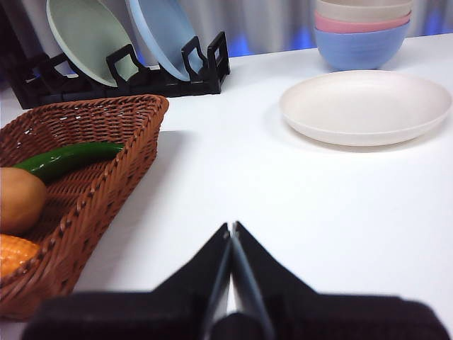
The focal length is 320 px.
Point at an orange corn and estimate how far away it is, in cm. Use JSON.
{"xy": [13, 256], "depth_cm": 23.3}
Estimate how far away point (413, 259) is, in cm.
23.2
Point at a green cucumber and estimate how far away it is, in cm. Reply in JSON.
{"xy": [67, 158], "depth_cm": 36.5}
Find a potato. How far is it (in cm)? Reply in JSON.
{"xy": [18, 199], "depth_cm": 26.6}
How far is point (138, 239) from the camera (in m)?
0.292
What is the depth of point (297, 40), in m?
0.759
